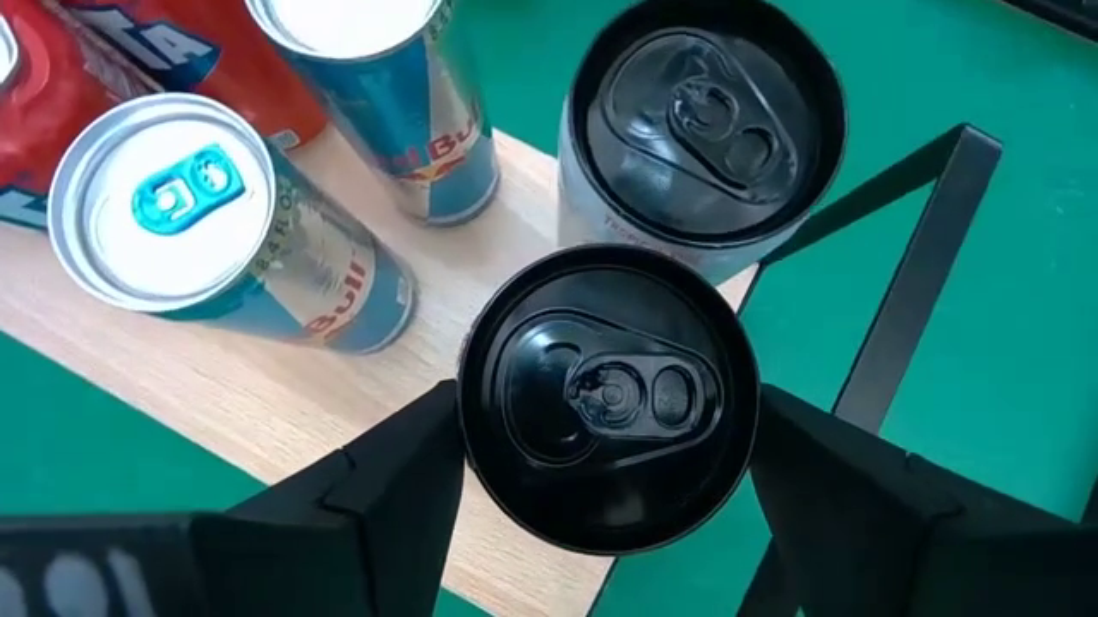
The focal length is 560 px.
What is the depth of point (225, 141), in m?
0.131
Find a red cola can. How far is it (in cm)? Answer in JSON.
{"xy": [66, 76], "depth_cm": 15.5}
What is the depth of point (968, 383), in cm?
29.2
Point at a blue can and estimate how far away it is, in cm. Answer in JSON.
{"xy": [380, 52], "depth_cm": 13.4}
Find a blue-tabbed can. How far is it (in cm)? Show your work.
Pixel: (199, 237)
Opposite edges: (214, 325), (258, 135)
Span in the image = sqrt((258 - 214)^2 + (325 - 135)^2) = 195 px
Real span: about 4.8 cm
Depth = focal length * real span / span in the image = 560 * 4.8 / 195 = 13.8 cm
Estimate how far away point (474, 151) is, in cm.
21.1
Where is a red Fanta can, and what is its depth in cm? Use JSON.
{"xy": [196, 43], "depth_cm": 18.5}
